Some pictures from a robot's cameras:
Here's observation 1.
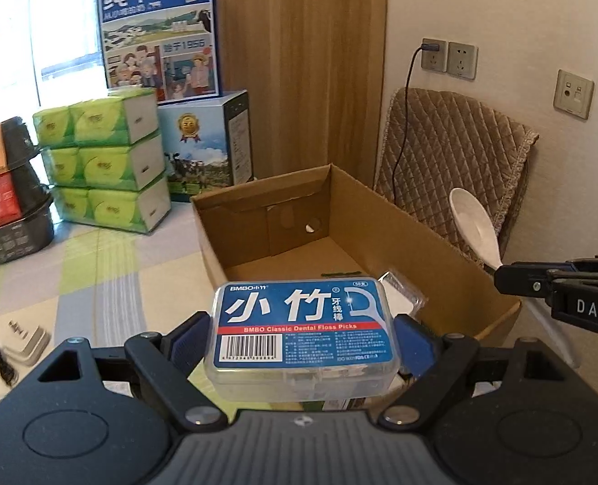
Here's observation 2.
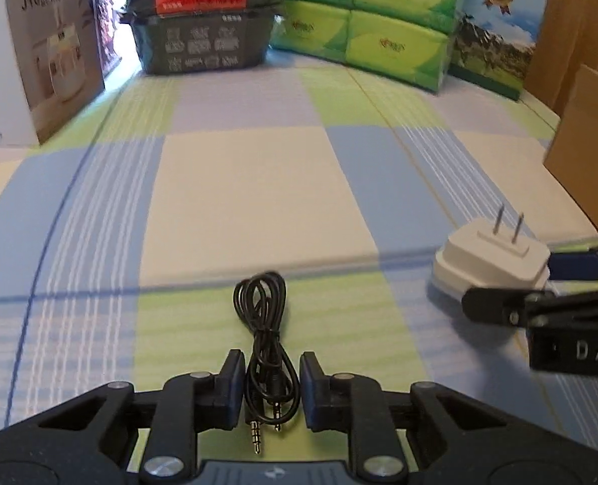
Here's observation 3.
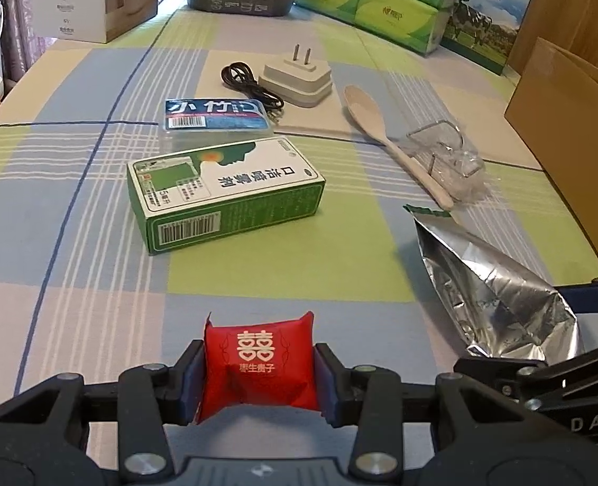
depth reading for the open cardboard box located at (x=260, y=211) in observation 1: 0.47 m
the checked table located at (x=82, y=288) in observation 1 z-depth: 0.46 m
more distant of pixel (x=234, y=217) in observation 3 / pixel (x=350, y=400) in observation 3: pixel (x=234, y=217) in observation 3
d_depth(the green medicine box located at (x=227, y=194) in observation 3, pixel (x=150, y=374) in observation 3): 0.13 m
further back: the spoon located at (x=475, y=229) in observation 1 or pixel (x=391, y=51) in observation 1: pixel (x=391, y=51) in observation 1
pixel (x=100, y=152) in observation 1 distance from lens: 0.49 m
